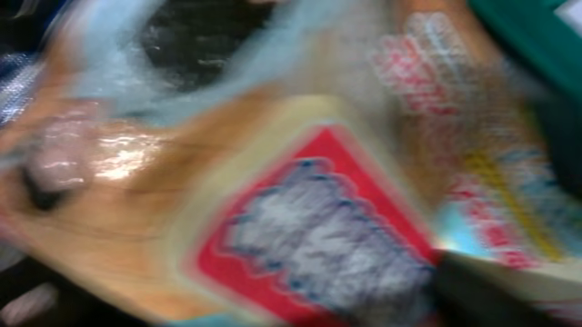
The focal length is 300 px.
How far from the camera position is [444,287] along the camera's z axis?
0.270 feet

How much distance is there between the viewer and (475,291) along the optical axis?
0.240ft

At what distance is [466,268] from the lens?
8.1 centimetres

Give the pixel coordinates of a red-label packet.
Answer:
(318,227)
